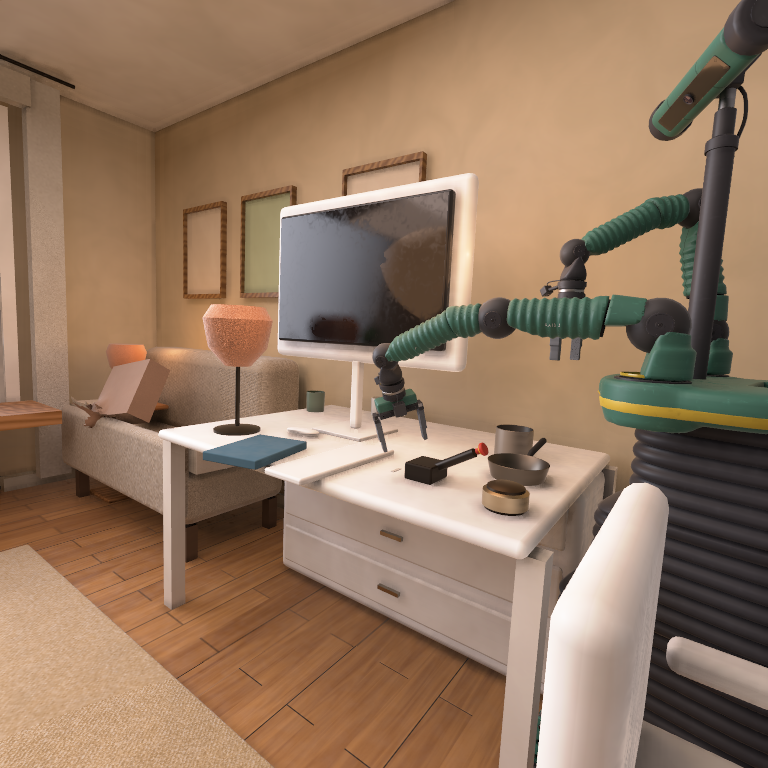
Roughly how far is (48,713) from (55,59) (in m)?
3.338

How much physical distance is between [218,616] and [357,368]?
115.5 centimetres

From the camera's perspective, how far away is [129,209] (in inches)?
137.51

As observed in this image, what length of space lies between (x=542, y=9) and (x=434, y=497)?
200.7 centimetres

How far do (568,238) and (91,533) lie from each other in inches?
111.59

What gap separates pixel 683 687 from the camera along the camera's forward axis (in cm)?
92.4

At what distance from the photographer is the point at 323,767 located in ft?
3.939

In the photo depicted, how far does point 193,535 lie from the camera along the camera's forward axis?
7.266 ft

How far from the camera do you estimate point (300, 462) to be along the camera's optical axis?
1320mm

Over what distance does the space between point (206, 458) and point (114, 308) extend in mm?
2765

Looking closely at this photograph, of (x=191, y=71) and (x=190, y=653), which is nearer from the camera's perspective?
(x=190, y=653)

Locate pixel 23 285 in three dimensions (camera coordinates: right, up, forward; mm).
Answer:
(-2439, 666, 3006)

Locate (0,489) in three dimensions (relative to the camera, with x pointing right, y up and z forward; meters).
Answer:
(-2.603, -0.716, 3.016)

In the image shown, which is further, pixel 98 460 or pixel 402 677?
pixel 98 460

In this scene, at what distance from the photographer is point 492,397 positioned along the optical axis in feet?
6.702

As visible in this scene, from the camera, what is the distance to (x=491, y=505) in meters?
1.055

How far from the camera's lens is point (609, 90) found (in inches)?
66.58

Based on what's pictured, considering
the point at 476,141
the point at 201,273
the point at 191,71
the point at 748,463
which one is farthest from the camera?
the point at 201,273

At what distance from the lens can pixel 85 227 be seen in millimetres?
3264

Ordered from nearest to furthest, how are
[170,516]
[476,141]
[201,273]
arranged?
[170,516]
[476,141]
[201,273]

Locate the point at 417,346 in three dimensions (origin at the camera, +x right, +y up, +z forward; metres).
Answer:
(0.082, 0.092, 1.093)

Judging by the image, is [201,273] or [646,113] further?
[201,273]

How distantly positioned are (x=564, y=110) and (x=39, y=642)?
2.820 m
